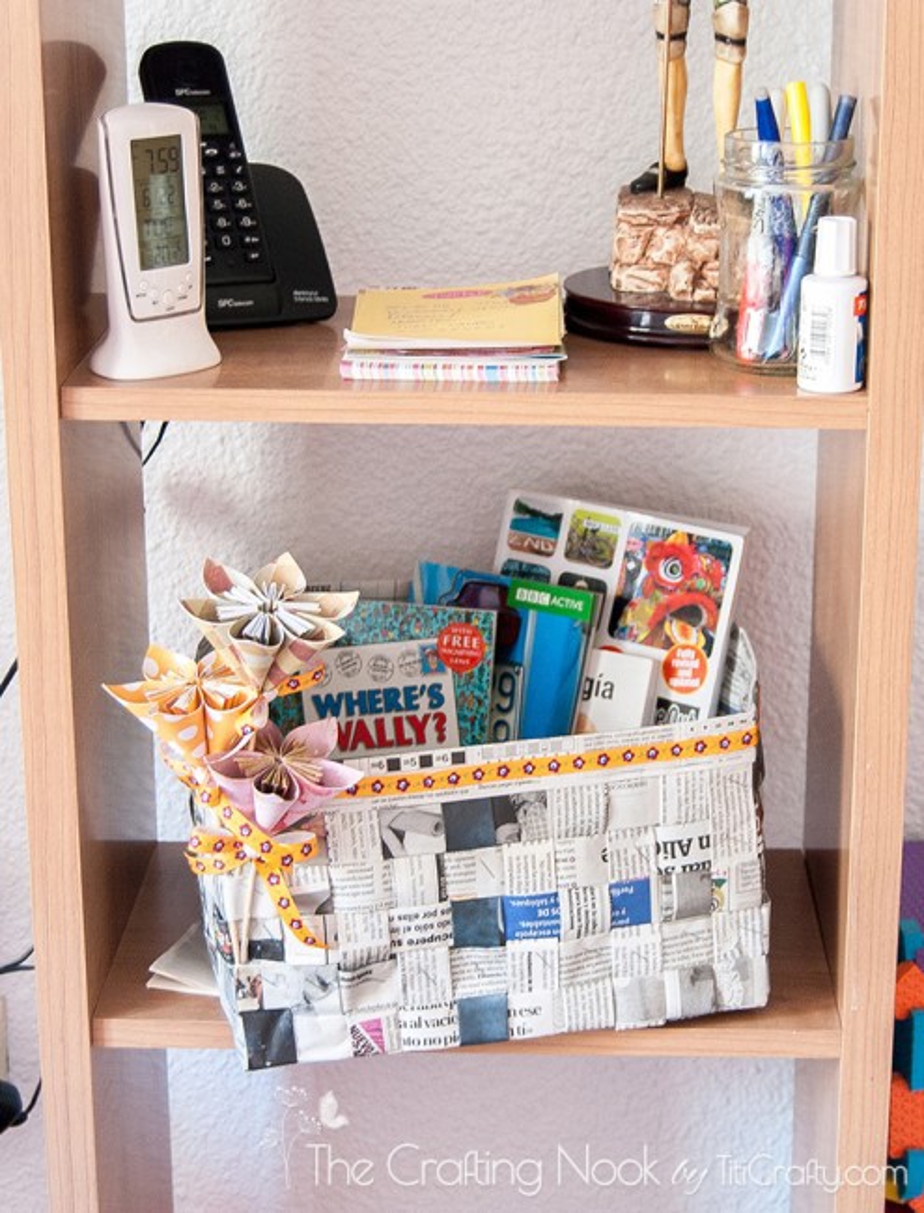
Please tell me the depth of the woven newspaper basket located at (499, 896) as seen from the camera. Measure in metres.
Answer: About 1.5 metres.
How long does the cordless phone located at (243, 204) measure from end to end in metres?
Answer: About 0.2 metres.
Which would be longer on a tape measure, the glass jar located at (771, 241) or the woven newspaper basket located at (499, 896)?
Answer: The woven newspaper basket.
Give an estimate of the distance between the marker located at (805, 247) and the cordless phone located at (243, 204). Measure in metres.
Answer: About 0.3 metres.
